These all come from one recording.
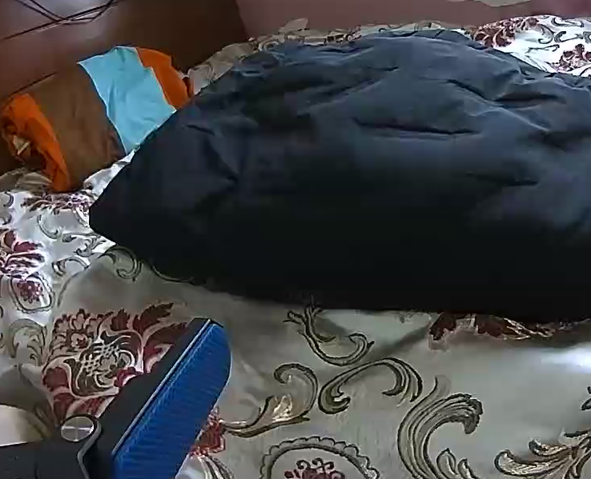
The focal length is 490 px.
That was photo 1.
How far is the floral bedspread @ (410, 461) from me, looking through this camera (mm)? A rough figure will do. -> 254
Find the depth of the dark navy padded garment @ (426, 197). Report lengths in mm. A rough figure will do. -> 309
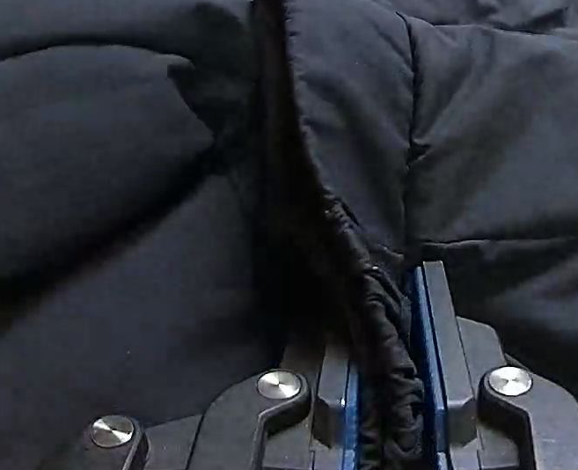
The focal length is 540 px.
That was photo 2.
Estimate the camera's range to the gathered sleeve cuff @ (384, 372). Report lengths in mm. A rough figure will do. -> 89
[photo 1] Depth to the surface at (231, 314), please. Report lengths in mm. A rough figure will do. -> 407
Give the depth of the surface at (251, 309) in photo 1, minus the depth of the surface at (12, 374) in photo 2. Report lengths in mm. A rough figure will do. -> 319
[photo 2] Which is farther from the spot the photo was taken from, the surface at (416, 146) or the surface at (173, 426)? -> surface at (416, 146)
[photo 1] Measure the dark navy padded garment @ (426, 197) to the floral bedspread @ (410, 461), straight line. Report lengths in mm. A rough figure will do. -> 164
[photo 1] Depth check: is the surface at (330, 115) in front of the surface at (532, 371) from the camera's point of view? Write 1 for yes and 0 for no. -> 0
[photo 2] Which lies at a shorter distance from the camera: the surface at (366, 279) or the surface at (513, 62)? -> surface at (366, 279)
